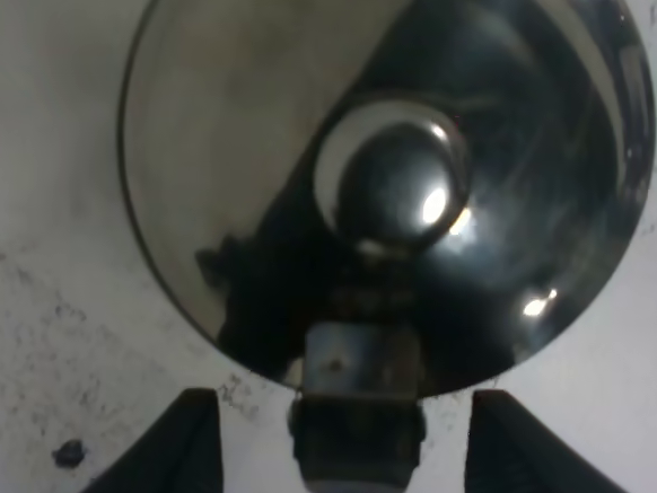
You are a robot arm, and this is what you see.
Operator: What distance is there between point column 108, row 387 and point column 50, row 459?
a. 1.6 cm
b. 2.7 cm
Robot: b. 2.7 cm
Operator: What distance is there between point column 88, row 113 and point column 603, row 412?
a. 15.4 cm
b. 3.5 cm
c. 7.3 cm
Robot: a. 15.4 cm
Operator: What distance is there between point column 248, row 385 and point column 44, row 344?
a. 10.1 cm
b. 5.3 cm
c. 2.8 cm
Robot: b. 5.3 cm
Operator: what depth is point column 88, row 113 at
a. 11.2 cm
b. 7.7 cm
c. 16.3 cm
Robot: c. 16.3 cm
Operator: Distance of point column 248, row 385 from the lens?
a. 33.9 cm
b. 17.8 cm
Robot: b. 17.8 cm
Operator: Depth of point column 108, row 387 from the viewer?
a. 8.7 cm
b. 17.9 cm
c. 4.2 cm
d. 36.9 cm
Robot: b. 17.9 cm
